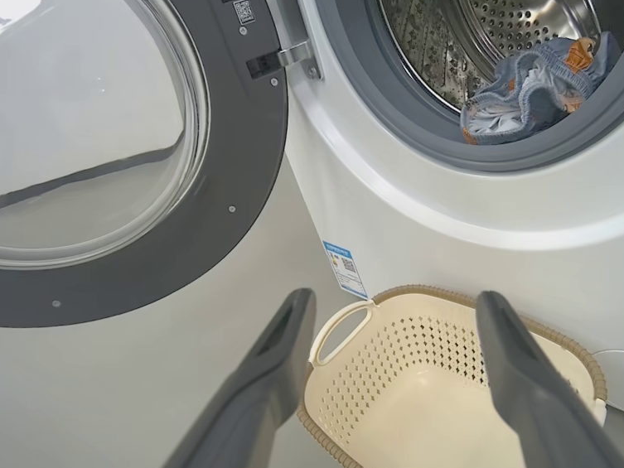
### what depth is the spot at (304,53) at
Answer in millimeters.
433mm

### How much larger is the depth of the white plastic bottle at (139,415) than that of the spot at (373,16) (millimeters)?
white plastic bottle not visible

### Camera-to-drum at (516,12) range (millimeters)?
505mm

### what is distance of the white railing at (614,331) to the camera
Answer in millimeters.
can't see any white railing

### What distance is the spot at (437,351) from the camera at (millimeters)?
501mm

